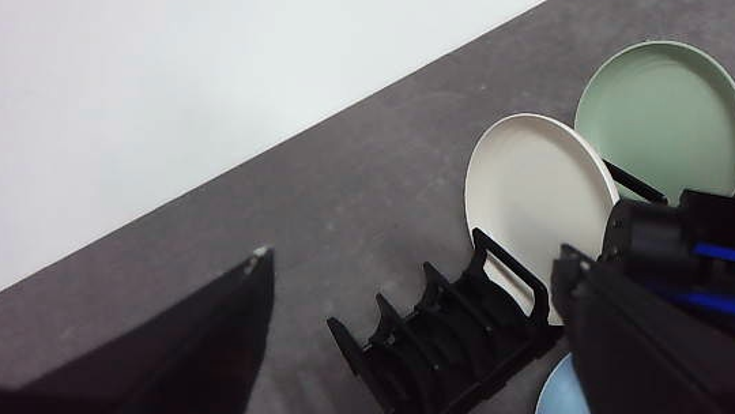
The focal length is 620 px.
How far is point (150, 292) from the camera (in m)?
0.77
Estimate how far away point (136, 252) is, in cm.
82.9
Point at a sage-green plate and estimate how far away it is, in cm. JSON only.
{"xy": [660, 113], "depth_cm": 64.5}
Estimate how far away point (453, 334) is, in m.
0.60
